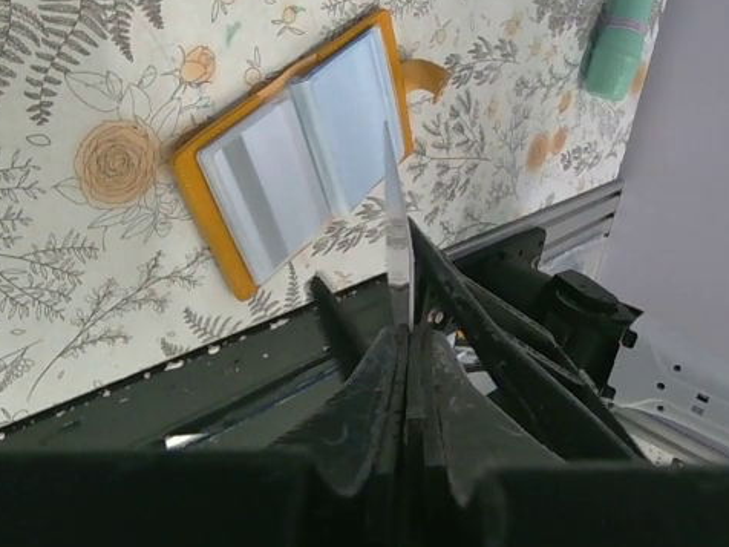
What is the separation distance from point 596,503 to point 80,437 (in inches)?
13.91

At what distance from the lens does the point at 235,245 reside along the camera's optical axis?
357 millimetres

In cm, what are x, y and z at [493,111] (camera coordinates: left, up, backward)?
(-10.3, 12.9, -51.2)

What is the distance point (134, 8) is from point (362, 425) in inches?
9.72

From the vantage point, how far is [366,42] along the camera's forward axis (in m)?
0.364

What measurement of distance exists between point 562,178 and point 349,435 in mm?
628

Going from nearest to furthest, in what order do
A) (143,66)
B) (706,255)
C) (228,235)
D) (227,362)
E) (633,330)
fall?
(143,66) → (228,235) → (227,362) → (633,330) → (706,255)

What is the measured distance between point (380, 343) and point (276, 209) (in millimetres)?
248

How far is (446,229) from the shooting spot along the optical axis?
52.8 cm

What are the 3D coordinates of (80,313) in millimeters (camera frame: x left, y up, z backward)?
(130, -18, -314)

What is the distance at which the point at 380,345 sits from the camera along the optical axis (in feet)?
0.410

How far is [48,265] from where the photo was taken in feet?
0.961

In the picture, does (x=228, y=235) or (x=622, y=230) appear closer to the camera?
(x=228, y=235)

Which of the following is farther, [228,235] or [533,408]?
[228,235]

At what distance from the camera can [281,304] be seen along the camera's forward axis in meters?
0.415

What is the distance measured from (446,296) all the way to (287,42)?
0.690 feet

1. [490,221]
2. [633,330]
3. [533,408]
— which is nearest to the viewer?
[533,408]

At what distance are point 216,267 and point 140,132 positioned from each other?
9.0cm

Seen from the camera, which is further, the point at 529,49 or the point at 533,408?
the point at 529,49

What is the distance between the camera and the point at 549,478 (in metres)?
0.032

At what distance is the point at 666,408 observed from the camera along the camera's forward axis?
0.474 meters

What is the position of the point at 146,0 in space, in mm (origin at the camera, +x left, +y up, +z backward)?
(90, 113, -277)

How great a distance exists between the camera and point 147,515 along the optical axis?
3.2 centimetres
